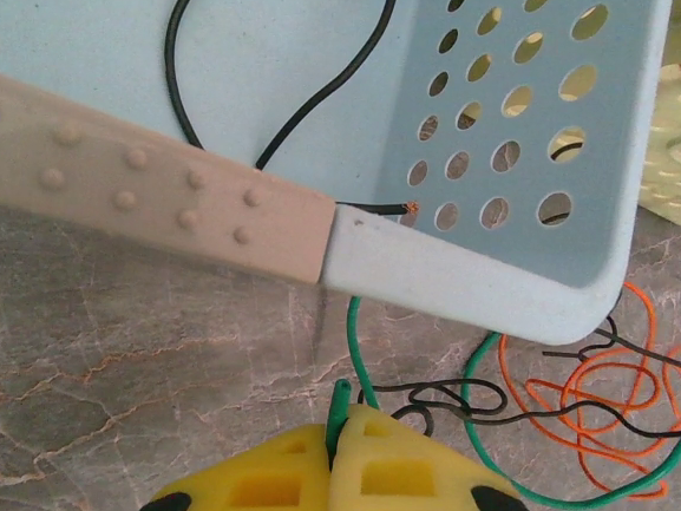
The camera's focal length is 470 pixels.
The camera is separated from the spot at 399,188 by 0.148m.
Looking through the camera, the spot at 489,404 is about 0.192m away.
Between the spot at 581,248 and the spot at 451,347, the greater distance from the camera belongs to the spot at 451,347.
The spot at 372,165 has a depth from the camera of 0.158m.
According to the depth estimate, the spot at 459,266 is 0.068m from the camera.
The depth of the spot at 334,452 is 0.074m.
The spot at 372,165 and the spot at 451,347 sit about 0.077m from each other.
